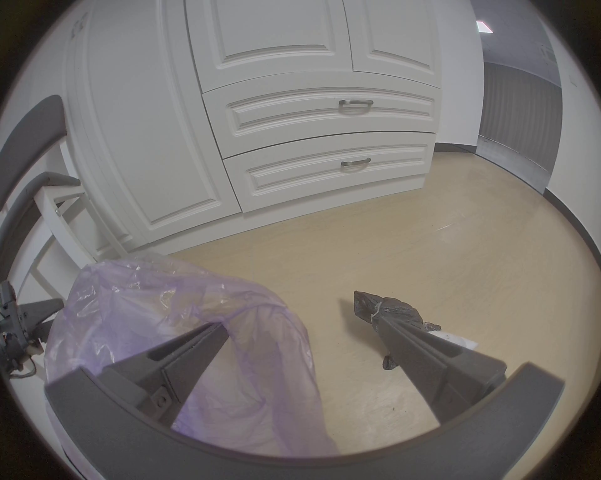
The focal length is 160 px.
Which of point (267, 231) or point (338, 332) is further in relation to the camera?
point (267, 231)

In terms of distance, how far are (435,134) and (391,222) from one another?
440 mm

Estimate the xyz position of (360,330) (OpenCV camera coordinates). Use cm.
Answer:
(11.8, 17.6, 28.4)

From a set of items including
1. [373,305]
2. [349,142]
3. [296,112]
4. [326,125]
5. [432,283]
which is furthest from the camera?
[349,142]

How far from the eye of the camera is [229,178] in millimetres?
434

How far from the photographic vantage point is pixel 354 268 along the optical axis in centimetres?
39.5

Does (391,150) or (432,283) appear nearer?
(432,283)

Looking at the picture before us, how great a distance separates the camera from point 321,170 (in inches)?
18.82

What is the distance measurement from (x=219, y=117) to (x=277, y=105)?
0.149m

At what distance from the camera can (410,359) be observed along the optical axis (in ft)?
0.184

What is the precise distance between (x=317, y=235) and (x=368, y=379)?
1.290 ft

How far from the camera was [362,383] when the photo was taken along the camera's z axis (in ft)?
0.695

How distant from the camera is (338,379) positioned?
0.225 meters

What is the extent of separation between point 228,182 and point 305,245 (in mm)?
296

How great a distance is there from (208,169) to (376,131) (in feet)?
1.713

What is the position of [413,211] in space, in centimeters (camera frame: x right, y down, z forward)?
(42.2, -11.2, 52.7)

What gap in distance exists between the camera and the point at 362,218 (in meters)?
0.536

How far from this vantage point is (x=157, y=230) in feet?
1.502

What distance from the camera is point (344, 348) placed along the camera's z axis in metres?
0.265

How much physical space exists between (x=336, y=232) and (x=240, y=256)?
1.012ft

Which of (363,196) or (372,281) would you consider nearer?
(372,281)

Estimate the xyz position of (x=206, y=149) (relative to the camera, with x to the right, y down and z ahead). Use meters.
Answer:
(-0.251, -0.244, 0.359)

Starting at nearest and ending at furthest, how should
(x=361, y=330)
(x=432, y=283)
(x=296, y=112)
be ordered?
(x=361, y=330), (x=432, y=283), (x=296, y=112)
